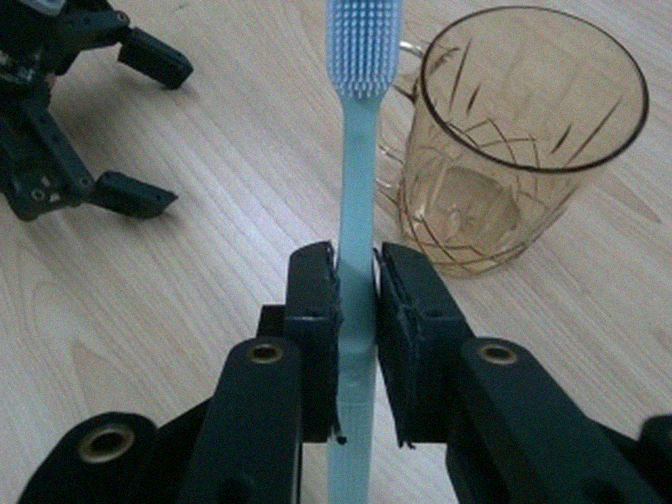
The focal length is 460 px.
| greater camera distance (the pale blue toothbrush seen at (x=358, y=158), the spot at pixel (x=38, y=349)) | spot at pixel (x=38, y=349) |
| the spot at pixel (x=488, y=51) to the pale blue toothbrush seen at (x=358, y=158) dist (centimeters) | 13 |
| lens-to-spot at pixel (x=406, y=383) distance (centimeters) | 8 |
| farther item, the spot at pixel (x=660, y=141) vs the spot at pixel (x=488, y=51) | spot at pixel (x=660, y=141) |
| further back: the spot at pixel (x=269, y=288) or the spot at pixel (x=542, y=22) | spot at pixel (x=269, y=288) |
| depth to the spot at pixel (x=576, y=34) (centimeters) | 18 |
